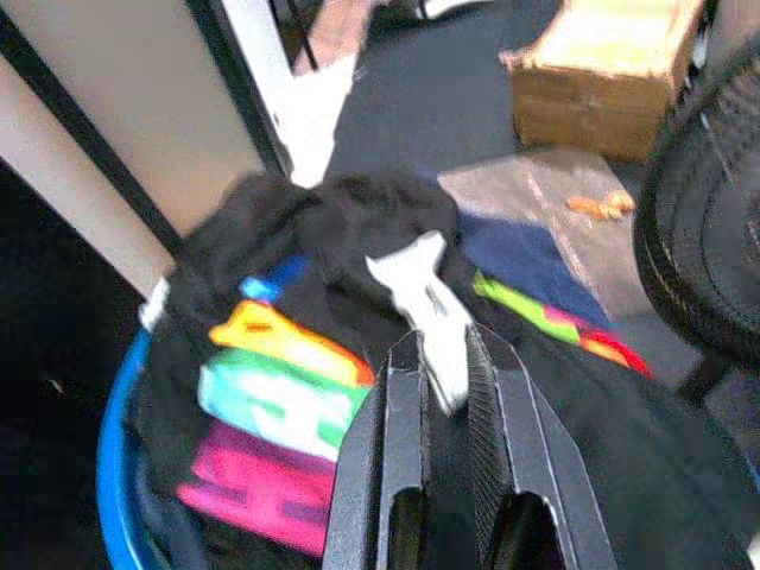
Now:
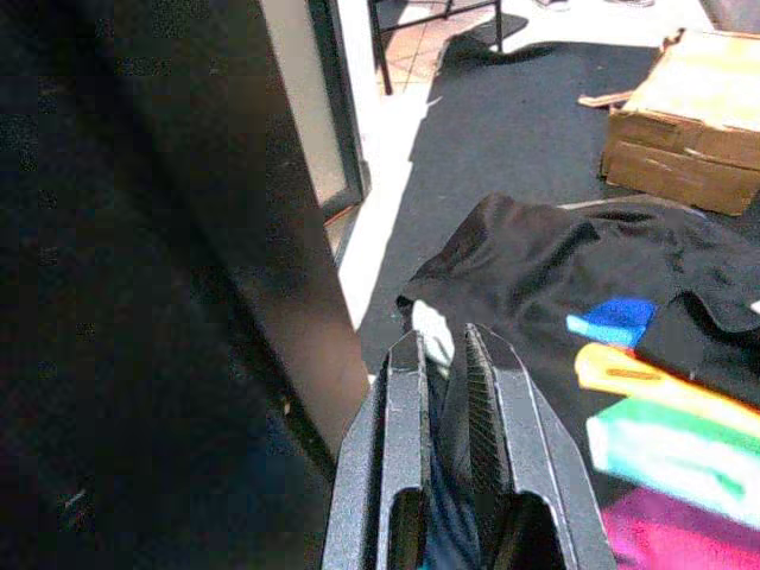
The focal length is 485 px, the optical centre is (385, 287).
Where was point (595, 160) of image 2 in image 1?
[511, 118]
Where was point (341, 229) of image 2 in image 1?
hidden
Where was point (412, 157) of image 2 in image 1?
[335, 134]
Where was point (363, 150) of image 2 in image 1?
[278, 133]
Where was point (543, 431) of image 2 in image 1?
on the gripper
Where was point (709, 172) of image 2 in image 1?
[609, 120]
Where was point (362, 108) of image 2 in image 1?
[270, 91]
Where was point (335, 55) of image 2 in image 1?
[225, 42]
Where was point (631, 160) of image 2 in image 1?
[538, 116]
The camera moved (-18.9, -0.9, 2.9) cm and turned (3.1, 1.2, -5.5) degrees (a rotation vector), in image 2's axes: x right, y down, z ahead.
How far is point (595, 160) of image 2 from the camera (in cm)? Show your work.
Same point in image 1: (511, 118)
Lens distortion: small
With the camera's turn undone = (511, 118) rotated by (-3.1, -1.2, 5.5) degrees = (512, 160)
Disparity in x = 512 - 595 = -83 px
Pixels from centre = 512 - 385 = 127 px
Depth = (focal length × move right - pixels from centre × move ahead) / disparity = (485 × (-18.9) - 127 × 2.9) / (-83) = (-9166.5 - 368.3) / (-83) = -9534.8 / (-83) = 114.9 cm
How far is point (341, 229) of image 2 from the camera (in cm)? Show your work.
Same point in image 1: hidden, so can't triangulate
Depth by eye ≈ 110.6 cm
